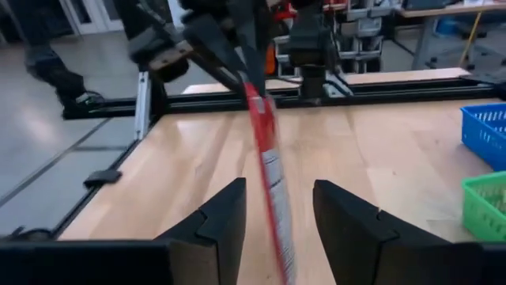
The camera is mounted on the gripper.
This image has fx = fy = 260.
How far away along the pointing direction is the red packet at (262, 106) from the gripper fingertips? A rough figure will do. I'd say 0.09 m.
